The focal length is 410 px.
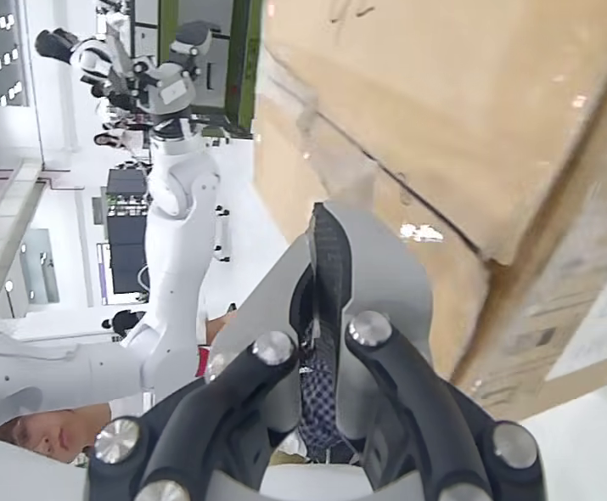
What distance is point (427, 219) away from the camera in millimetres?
164

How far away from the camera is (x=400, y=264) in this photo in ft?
0.322

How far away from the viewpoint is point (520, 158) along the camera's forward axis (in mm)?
120

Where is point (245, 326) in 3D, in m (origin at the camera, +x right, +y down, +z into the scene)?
(-0.014, 0.018, 0.095)

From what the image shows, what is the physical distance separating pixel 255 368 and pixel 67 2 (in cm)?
709.4

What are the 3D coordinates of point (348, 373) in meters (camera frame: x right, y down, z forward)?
(0.009, 0.026, 0.087)

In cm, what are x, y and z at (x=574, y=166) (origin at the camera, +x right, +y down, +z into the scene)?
(7.7, -2.4, 11.0)

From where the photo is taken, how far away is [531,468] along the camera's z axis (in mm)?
64

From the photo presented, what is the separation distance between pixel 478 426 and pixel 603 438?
0.900ft

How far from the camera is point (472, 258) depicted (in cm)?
14.3

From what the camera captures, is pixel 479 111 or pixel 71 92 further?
pixel 71 92

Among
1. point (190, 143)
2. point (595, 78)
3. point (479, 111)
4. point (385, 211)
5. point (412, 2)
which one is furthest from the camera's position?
point (190, 143)

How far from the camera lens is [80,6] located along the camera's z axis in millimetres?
5466

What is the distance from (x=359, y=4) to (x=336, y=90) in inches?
1.80

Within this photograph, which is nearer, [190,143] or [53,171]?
[190,143]

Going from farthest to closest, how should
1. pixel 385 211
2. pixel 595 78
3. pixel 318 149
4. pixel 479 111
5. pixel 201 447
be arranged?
pixel 318 149 > pixel 385 211 > pixel 479 111 > pixel 595 78 > pixel 201 447

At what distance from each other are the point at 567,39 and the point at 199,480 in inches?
5.30

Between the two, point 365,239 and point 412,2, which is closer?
point 365,239

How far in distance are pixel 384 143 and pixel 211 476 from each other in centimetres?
15.7

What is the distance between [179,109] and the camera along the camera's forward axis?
562mm

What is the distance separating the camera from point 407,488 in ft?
0.207

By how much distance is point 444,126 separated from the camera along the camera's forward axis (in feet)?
0.494

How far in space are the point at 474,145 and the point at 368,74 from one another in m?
0.081
